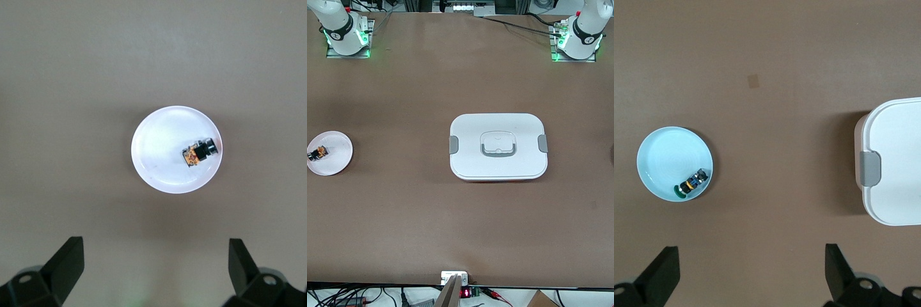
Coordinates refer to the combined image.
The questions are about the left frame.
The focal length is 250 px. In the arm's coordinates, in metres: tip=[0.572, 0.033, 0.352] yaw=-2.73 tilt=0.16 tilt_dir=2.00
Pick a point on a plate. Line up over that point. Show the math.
Plate: pixel (161, 154)
Where the gripper would land: (167, 136)
Error right in the picture ≈ -0.013 m
Error up in the picture ≈ -0.039 m
Picture right, in the arm's axes = (cos(yaw), sin(yaw)) = (cos(-2.73), sin(-2.73)) = (-0.916, -0.400)
Picture up, in the arm's axes = (-sin(yaw), cos(yaw)) = (0.400, -0.916)
Move = error right × picture right + error up × picture up = -0.013 × (-0.916, -0.400) + (-0.039) × (0.400, -0.916) = (-0.004, 0.041) m
New position = tip + move = (0.572, 0.033) + (-0.004, 0.041) = (0.568, 0.074) m
Length of the move = √((-0.004)² + 0.041²) = 0.041 m
Lined up before the move (within 0.02 m)? 0.041 ≥ 0.02, so no
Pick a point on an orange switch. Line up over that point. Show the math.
Orange switch: pixel (198, 153)
Where the gripper would land: (167, 136)
Error right in the picture ≈ 0.062 m
Error up in the picture ≈ -0.029 m
Picture right, in the arm's axes = (cos(yaw), sin(yaw)) = (cos(-2.73), sin(-2.73)) = (-0.916, -0.400)
Picture up, in the arm's axes = (-sin(yaw), cos(yaw)) = (0.400, -0.916)
Move = error right × picture right + error up × picture up = 0.062 × (-0.916, -0.400) + (-0.029) × (0.400, -0.916) = (-0.068, 0.002) m
New position = tip + move = (0.572, 0.033) + (-0.068, 0.002) = (0.504, 0.035) m
Length of the move = √((-0.068)² + 0.002²) = 0.068 m
Lined up before the move (within 0.02 m)? 0.068 ≥ 0.02, so no
